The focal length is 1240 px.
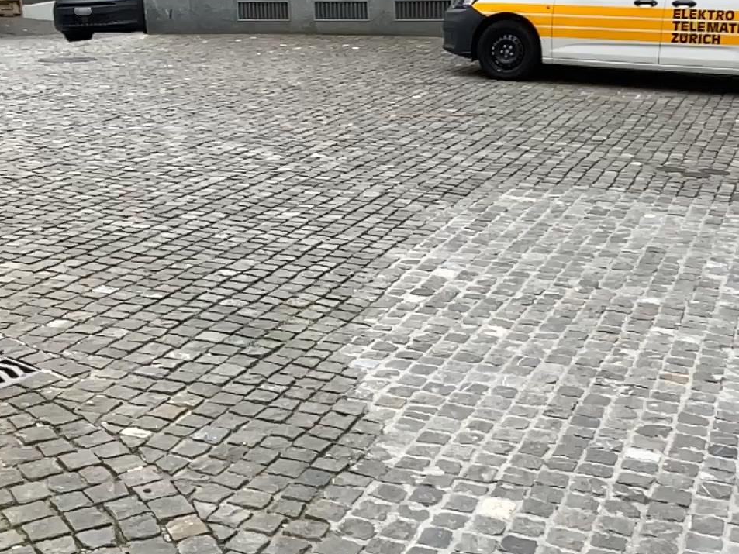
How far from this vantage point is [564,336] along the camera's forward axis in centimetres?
498

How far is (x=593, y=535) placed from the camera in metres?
3.35

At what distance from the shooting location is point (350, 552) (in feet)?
10.5

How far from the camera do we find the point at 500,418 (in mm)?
4115

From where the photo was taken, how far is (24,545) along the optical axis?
3.17 m

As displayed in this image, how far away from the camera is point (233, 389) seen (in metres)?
4.27

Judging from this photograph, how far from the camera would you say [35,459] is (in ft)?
12.1
